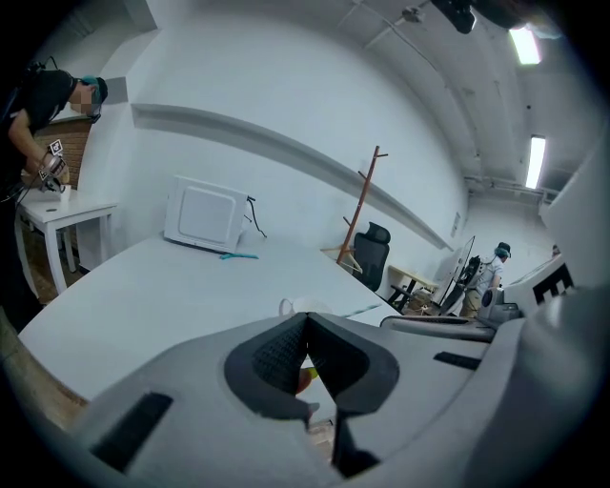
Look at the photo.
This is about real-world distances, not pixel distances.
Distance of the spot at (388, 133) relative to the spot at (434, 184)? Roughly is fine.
1142 millimeters

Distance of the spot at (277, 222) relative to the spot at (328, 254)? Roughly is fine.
538 millimeters

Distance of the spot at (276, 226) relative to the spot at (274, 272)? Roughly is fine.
650 millimeters

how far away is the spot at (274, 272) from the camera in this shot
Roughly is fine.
548 millimeters

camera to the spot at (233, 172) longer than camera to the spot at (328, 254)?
No

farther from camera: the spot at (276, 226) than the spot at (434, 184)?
No

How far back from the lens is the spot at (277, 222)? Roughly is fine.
1133 millimeters

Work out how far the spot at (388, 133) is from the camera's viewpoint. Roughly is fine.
1118 millimeters

